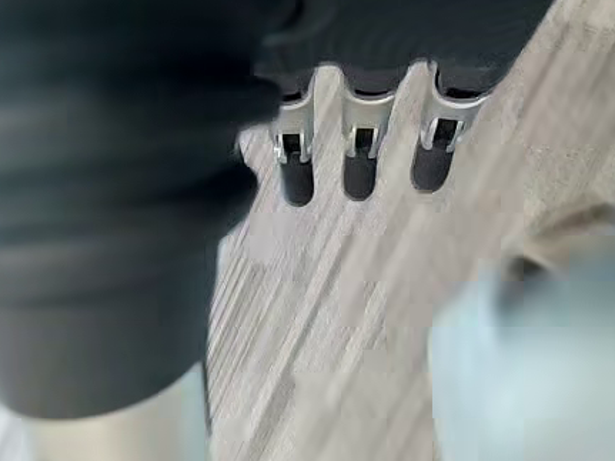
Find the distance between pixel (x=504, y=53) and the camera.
about 0.093m
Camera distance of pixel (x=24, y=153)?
about 0.045m
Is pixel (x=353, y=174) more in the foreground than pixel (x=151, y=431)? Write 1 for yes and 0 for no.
0
